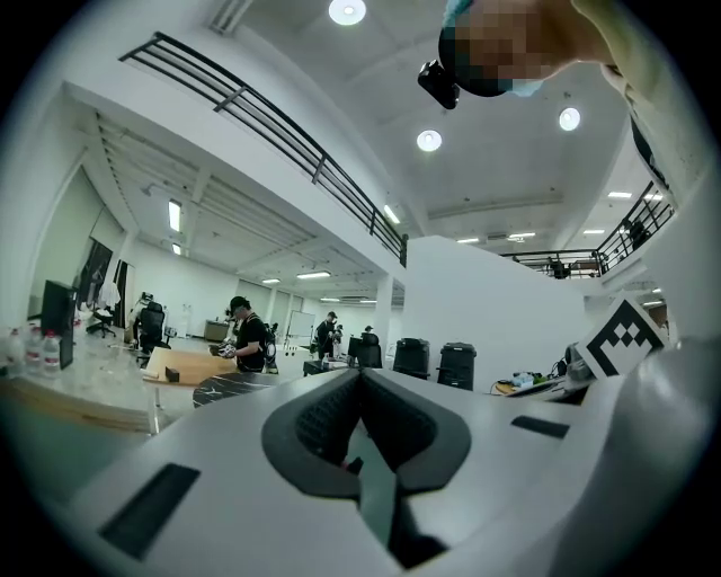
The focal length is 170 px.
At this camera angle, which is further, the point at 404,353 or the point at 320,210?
the point at 404,353

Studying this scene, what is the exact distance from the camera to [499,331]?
9.864 feet

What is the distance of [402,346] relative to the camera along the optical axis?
2431mm

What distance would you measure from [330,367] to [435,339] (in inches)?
100.69

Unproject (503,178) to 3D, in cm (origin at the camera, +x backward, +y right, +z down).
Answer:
(-401.1, 465.8, -353.1)

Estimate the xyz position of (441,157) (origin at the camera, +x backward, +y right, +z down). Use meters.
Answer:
(-3.953, 2.344, -3.756)

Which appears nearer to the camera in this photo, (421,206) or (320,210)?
(320,210)

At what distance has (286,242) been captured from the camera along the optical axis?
3.371m

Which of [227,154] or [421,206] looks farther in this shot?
[421,206]

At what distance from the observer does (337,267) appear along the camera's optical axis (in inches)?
181.13

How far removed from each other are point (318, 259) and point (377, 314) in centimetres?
199.1

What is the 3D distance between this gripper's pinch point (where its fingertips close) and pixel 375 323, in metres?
3.499

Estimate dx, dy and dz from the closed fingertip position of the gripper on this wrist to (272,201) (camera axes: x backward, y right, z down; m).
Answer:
(-1.615, -1.025, -1.047)

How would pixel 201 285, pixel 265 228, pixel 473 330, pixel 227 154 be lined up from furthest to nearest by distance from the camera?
1. pixel 201 285
2. pixel 473 330
3. pixel 265 228
4. pixel 227 154

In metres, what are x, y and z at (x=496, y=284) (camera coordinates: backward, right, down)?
(-3.253, 3.078, -0.050)

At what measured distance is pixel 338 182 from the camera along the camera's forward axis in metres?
2.711

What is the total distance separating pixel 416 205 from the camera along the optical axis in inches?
223.59

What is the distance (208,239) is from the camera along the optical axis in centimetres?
339.6

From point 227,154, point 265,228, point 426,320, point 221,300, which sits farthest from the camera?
point 221,300

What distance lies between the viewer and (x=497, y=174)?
3.935 meters

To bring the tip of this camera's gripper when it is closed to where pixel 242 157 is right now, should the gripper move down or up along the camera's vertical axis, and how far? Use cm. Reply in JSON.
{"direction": "up", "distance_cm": 134.4}

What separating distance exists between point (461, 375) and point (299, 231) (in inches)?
148.95

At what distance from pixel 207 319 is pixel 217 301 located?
76.2 cm

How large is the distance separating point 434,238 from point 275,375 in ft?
15.284

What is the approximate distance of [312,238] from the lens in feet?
10.053

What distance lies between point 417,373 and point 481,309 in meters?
2.421

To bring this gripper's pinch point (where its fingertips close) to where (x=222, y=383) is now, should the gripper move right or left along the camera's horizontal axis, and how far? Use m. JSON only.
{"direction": "left", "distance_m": 0.840}
